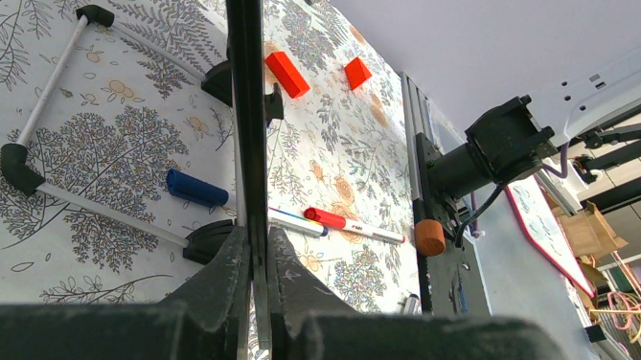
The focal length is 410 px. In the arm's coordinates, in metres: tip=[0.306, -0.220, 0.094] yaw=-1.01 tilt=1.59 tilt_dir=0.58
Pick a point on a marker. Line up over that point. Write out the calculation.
Marker: pixel (328, 218)
Where the gripper would land: (144, 317)
Error right in the picture: about 0.136 m
Error up in the picture: about 0.120 m
Picture right, in the arm's axes = (cos(yaw), sin(yaw)) = (cos(-1.01), sin(-1.01)) = (0.532, -0.847)
Picture up, in the arm's axes = (-sin(yaw), cos(yaw)) = (0.847, 0.532)
Move = error right * picture right + error up * picture up = 0.136 * (0.532, -0.847) + 0.120 * (0.847, 0.532) = (0.174, -0.051) m
Goal = tip + move = (0.306, -0.220) + (0.174, -0.051) = (0.480, -0.271) m
Distance to move = sqrt(0.174^2 + (-0.051)^2) = 0.181 m
Lined up before moving (within 0.02 m)? 0.181 >= 0.02, so no
